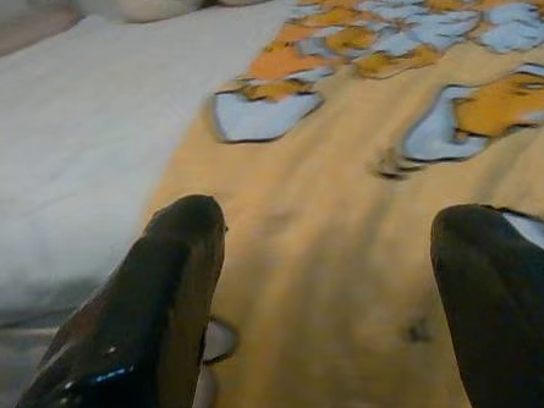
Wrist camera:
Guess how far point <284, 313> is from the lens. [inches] Maybe 16.0 in.
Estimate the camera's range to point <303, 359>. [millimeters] Somewhere near 412 mm.
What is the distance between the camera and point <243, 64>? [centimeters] Roughly 83.8 cm.
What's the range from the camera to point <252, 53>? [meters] Point <252, 53> sits about 0.890 m away.
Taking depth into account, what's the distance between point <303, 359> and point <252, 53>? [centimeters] About 62.5 cm, straight-line.
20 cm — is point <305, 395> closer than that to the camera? no
